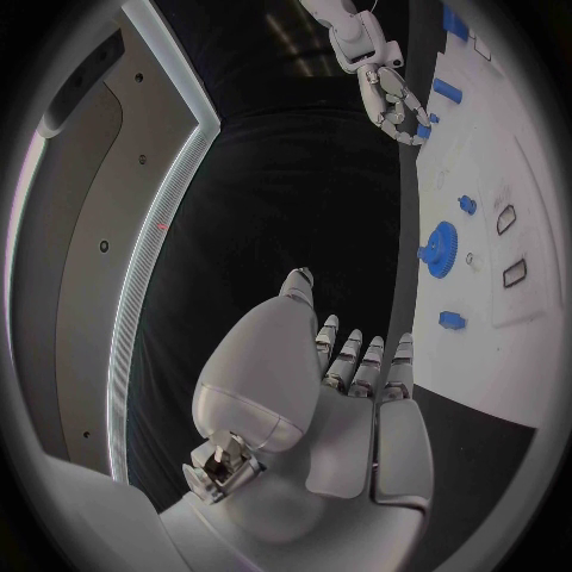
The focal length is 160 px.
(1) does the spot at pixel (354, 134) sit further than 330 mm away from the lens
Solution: Yes
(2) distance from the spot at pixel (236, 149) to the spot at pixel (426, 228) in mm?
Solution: ~1273 mm
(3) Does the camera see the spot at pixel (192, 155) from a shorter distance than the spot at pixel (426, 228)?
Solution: No
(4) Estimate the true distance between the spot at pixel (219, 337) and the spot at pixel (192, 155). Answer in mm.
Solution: ~1308 mm
